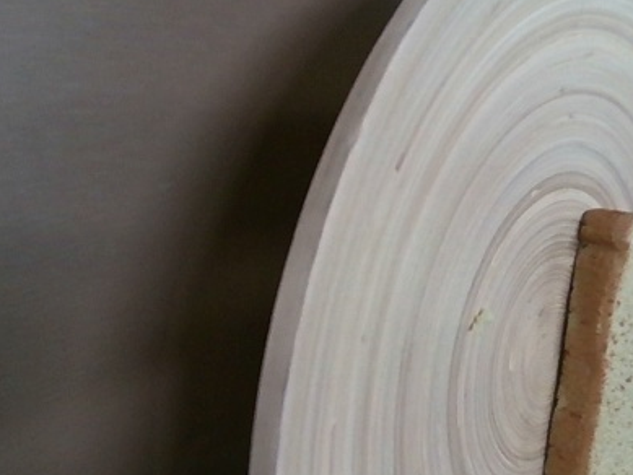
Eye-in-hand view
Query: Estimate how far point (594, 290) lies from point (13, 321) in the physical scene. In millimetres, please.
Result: 170
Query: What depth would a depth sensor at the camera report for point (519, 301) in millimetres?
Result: 194
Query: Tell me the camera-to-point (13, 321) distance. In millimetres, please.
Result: 119
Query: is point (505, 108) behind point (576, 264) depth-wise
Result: No
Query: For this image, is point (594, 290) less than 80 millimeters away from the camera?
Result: No
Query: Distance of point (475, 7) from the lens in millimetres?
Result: 138
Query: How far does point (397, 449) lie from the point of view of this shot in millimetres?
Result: 149
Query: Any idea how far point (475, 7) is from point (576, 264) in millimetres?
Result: 107
